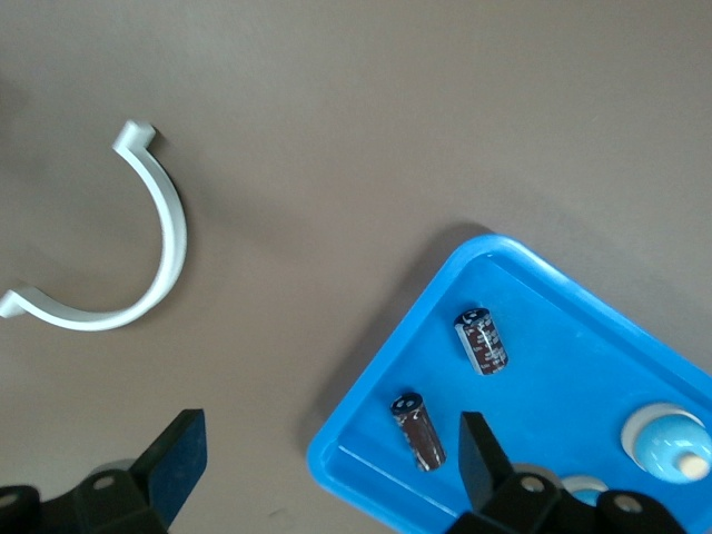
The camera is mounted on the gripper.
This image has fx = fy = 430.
If a laser dot intended for the capacitors at column 418, row 429 fell on the white curved clamp at column 174, row 240, would the dot be off to the left or right of where it should be? Answer: left
To narrow the gap between the white curved clamp at column 174, row 240 and the capacitors at column 418, row 429 by nudging only the capacitors at column 418, row 429, which side of the capacitors at column 418, row 429 do you touch, right or left, in the camera's view? Answer: right
